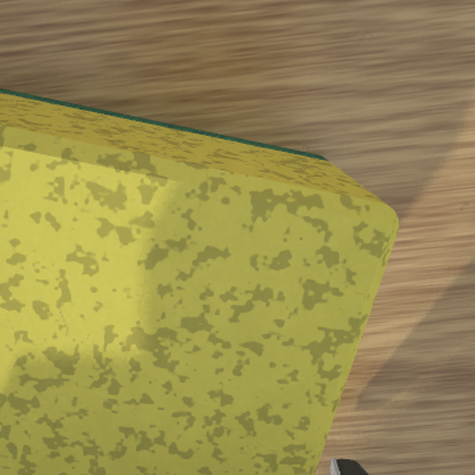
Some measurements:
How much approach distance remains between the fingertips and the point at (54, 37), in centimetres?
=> 0.9
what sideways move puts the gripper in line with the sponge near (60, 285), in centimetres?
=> left 1.9
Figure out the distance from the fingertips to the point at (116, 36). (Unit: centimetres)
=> 9.4
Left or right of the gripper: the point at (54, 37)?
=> left
